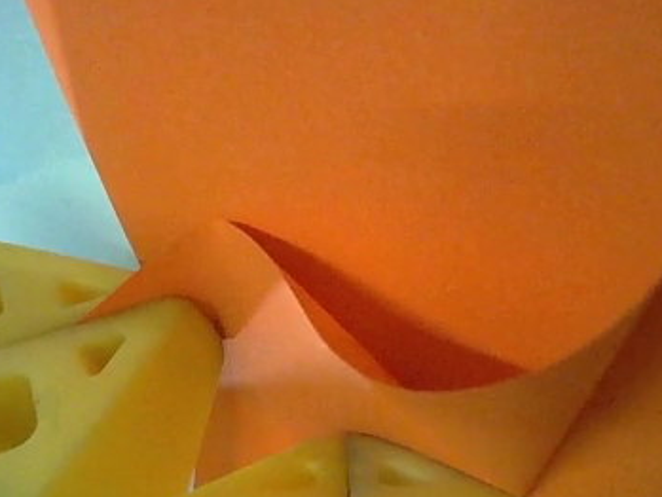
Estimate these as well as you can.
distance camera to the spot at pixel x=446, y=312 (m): 0.071
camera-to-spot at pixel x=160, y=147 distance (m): 0.097
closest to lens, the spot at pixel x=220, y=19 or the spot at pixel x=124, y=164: spot at pixel x=220, y=19
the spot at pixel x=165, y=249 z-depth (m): 0.108
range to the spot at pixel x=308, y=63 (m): 0.070
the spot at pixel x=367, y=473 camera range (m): 0.081
